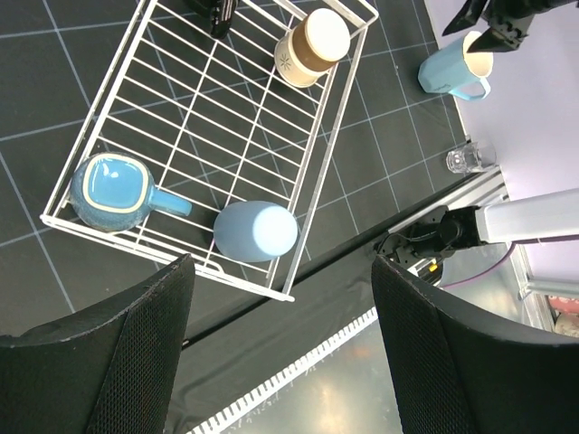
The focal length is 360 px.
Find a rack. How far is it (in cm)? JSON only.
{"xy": [200, 106], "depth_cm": 49.1}
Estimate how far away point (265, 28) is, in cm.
54.3
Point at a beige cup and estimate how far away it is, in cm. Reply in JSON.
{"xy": [314, 45], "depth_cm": 43.3}
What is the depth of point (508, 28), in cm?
50.3
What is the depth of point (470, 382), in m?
0.069
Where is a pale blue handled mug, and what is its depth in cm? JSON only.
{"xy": [453, 68], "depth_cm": 61.1}
